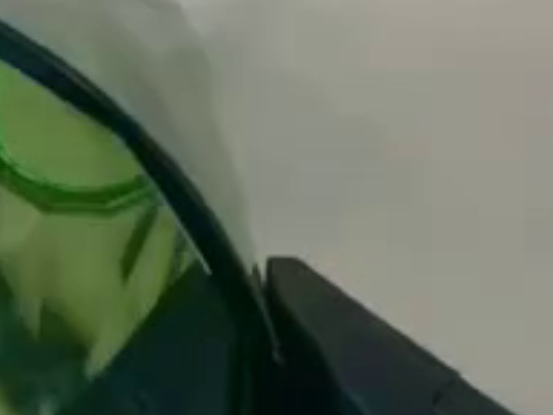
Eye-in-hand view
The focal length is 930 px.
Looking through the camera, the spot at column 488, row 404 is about 7 centimetres away.
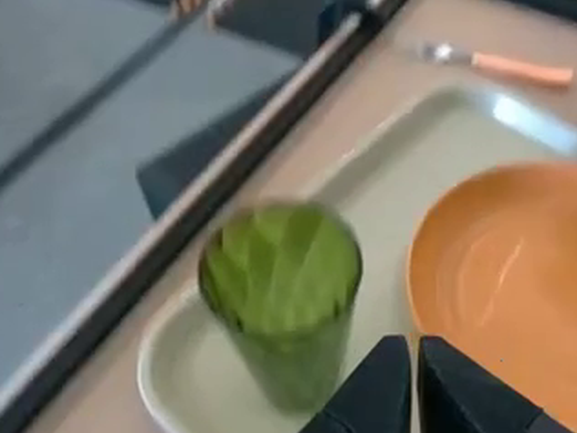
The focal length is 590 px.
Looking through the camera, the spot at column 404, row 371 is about 9 centimetres away.
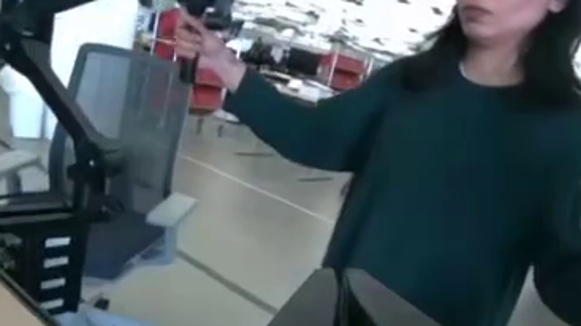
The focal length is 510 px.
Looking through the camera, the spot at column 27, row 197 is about 96 centimetres away.
